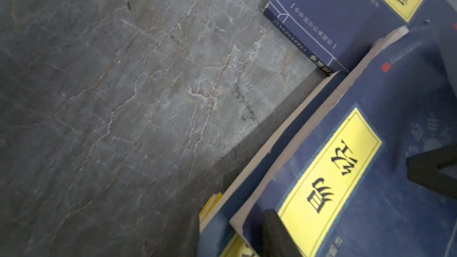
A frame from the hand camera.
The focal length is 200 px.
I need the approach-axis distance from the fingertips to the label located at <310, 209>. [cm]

1.3 cm

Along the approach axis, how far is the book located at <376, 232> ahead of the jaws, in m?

0.016 m

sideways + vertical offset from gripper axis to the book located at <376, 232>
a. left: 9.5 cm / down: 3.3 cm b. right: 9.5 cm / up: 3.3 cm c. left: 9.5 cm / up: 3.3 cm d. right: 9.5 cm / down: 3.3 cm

d. right: 9.5 cm / down: 3.3 cm

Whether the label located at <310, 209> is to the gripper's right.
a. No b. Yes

b. Yes

